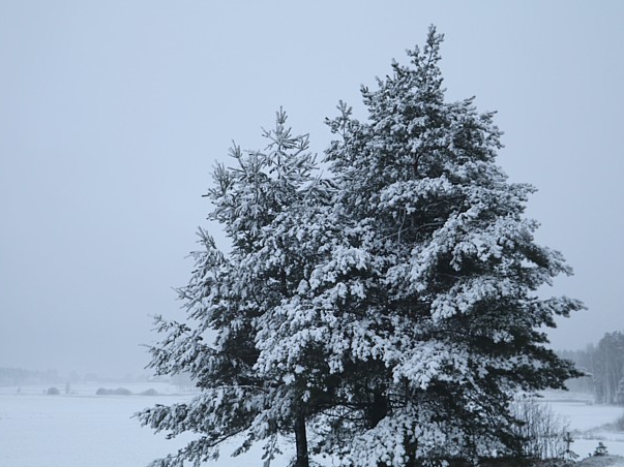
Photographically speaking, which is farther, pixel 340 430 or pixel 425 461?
pixel 340 430

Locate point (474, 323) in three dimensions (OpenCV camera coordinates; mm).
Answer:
(3739, 2083, 12879)

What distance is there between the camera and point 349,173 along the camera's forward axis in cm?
1629

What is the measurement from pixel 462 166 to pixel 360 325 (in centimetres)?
471

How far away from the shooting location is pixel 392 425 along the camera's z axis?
42.1 ft

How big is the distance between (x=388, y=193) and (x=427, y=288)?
253cm

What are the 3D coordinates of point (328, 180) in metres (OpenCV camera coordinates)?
(0.47, -1.51, 15.92)

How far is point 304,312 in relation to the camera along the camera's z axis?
1312cm

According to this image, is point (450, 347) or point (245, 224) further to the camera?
point (245, 224)

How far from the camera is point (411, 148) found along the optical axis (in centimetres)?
1419

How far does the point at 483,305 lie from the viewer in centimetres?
1262

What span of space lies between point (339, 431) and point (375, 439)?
8.71 ft

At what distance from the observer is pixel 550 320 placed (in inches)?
537

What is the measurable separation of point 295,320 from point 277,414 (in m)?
2.87

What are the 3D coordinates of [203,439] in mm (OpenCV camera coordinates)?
(-3078, 5851, 15969)

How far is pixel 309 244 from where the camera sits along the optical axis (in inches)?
556

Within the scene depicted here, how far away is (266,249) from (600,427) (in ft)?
178

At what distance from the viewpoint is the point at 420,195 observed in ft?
46.7

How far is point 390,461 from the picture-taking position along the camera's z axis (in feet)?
40.2

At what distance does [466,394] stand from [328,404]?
3.72 metres
